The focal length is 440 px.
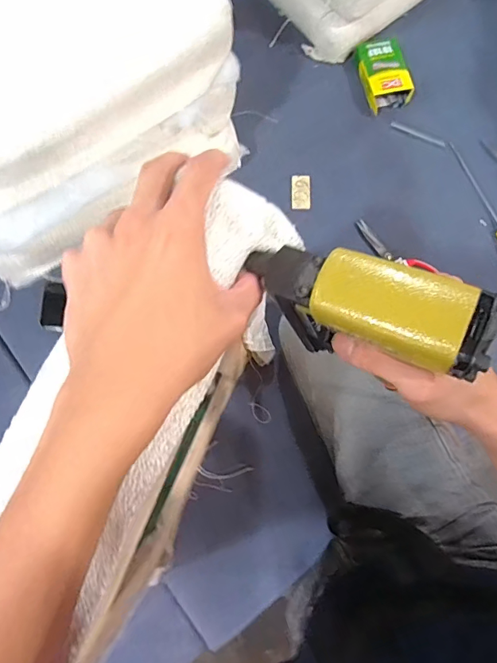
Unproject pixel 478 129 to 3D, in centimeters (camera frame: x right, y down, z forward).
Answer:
(43.1, -37.9, 80.9)

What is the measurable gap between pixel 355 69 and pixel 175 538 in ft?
2.84

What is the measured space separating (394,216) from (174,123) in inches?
15.67

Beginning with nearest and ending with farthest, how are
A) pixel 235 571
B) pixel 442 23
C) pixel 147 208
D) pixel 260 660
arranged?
pixel 147 208, pixel 235 571, pixel 442 23, pixel 260 660

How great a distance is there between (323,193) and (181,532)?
23.39 inches

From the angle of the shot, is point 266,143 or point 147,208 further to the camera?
point 266,143

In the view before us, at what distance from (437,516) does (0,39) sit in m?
0.77

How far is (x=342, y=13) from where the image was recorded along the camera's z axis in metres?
0.73

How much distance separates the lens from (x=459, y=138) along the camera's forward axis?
78.2cm

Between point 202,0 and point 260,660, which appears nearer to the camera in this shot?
point 202,0

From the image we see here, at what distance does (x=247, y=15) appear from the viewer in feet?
2.67

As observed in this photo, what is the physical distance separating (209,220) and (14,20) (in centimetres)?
49.3

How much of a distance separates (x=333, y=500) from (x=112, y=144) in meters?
0.58

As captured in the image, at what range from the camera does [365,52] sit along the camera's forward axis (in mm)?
779

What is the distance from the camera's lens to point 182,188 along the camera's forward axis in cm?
22.8

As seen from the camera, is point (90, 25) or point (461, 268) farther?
point (461, 268)

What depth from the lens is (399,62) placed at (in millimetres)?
782

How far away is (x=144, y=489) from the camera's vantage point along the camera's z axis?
23.9cm

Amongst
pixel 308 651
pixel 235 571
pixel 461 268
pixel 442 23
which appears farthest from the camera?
pixel 442 23

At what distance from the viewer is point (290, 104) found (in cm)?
80.0

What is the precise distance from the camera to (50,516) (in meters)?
0.19

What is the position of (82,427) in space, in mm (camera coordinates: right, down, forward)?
(-74, 43, 200)

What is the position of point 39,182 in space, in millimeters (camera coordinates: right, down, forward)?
(-272, -195, 576)
